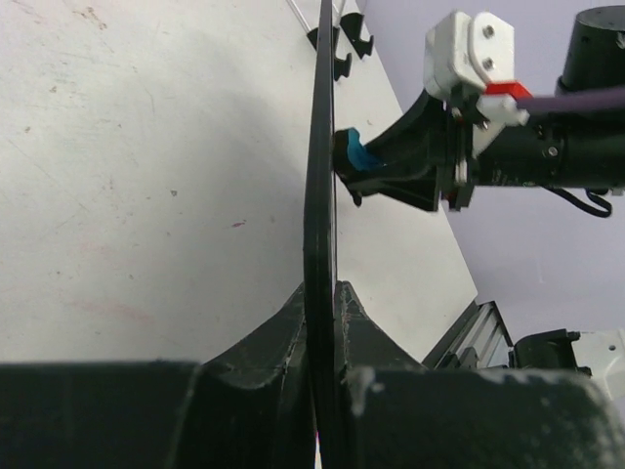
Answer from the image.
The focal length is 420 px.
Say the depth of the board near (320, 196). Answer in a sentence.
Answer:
The distance between the lens and the board near (320, 196) is 9.9 cm.
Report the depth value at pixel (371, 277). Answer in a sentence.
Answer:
Along the camera's viewing axis, pixel (371, 277) is 45.8 cm out.
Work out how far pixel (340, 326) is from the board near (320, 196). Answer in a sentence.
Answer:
The distance of pixel (340, 326) from the board near (320, 196) is about 3.1 cm.
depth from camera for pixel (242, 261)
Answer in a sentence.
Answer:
Looking through the camera, pixel (242, 261) is about 31.5 cm away.
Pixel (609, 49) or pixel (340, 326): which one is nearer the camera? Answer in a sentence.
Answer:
Comparing pixel (609, 49) and pixel (340, 326), the smaller distance from the camera belongs to pixel (340, 326).
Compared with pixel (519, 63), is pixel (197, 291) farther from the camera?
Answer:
No
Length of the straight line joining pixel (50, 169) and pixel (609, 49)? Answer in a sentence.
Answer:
The real-world distance between pixel (50, 169) and pixel (609, 49) is approximately 31.6 cm.
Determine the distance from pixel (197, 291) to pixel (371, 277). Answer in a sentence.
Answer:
The straight-line distance between pixel (197, 291) and pixel (371, 277) is 22.9 cm.
